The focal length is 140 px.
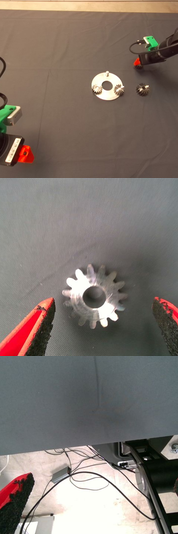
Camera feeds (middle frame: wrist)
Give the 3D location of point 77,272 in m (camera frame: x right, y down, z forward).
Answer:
(-0.007, 0.003, 0.090)

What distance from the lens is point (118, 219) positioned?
107 mm

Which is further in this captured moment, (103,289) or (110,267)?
(110,267)

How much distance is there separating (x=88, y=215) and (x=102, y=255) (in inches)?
1.28

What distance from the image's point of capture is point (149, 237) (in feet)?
0.348

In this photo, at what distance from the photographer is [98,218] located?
10.9 centimetres

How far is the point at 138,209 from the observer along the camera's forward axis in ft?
0.348

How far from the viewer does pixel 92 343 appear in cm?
11.5

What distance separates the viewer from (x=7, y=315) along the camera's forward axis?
0.118m

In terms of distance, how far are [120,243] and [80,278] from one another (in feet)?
0.141

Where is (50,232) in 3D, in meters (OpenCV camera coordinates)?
(-0.030, -0.027, 0.112)

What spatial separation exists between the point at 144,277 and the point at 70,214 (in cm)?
7.4

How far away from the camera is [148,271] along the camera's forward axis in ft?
0.352

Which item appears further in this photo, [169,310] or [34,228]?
[34,228]

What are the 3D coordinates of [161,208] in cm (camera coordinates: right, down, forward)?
(5.5, -4.4, 10.4)

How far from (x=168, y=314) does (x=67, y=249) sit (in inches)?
3.13

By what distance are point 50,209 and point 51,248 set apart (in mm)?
30

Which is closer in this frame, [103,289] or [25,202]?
[103,289]

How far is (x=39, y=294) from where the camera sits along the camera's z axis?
0.377 ft

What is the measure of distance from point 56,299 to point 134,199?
0.321 ft

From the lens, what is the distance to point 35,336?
62 mm
